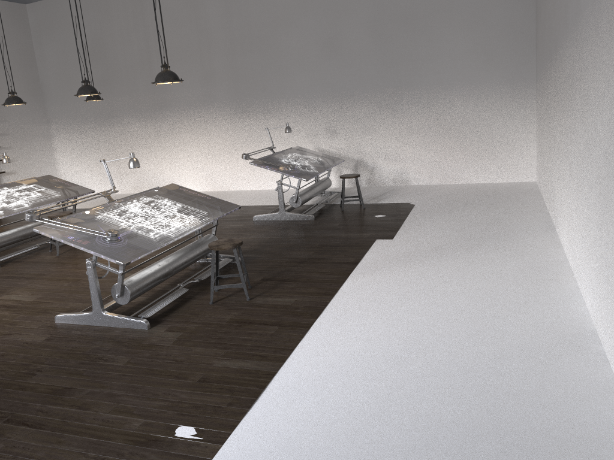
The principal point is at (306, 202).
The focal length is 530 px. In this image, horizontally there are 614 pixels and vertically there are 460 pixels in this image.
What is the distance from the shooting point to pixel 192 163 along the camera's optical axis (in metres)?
11.3

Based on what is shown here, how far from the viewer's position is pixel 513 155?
9.14 m

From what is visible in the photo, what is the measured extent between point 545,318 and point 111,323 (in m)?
3.48

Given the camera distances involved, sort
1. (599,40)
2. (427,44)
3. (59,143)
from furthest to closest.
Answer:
(59,143) → (427,44) → (599,40)

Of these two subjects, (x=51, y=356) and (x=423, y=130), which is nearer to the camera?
(x=51, y=356)

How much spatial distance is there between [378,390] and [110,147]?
1019 cm

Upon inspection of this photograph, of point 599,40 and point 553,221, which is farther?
point 553,221

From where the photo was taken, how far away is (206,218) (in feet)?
17.7

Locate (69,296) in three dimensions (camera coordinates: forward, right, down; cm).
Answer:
(538, -240, 96)

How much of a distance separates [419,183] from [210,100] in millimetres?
4499

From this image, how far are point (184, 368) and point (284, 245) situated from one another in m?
2.99

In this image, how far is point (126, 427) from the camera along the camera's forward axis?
10.0 ft

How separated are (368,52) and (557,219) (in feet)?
16.2

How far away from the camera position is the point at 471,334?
12.5 feet

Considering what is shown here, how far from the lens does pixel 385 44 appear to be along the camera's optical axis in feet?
31.0

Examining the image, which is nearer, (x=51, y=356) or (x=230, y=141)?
(x=51, y=356)

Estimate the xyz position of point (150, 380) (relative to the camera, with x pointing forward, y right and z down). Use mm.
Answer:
(3562, -1048, 1194)

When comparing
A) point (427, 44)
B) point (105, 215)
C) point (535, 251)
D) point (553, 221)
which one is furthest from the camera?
point (427, 44)

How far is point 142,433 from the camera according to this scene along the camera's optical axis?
117 inches

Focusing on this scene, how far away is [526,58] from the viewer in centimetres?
876

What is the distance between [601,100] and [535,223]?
3407 mm

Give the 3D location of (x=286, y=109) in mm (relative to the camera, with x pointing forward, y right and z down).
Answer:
(10312, -402, -1808)

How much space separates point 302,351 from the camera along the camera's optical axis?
3769 mm
